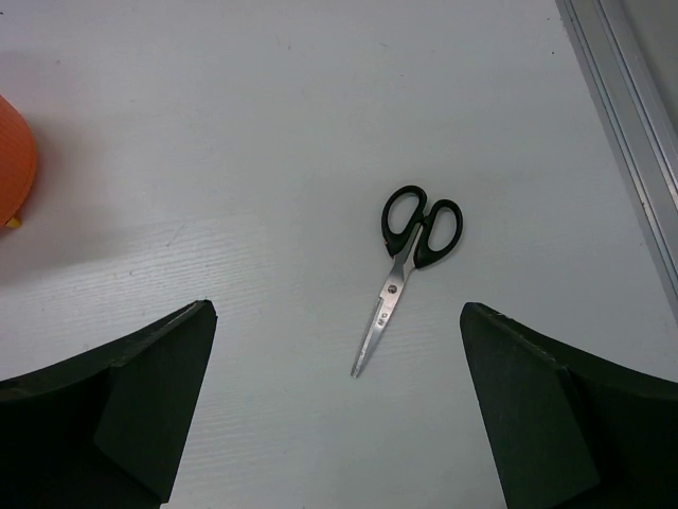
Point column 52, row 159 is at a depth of 35cm.
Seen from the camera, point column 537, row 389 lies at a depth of 9cm.
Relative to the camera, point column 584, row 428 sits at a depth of 7cm.
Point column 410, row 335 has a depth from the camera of 32cm.
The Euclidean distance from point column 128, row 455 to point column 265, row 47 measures 38cm.
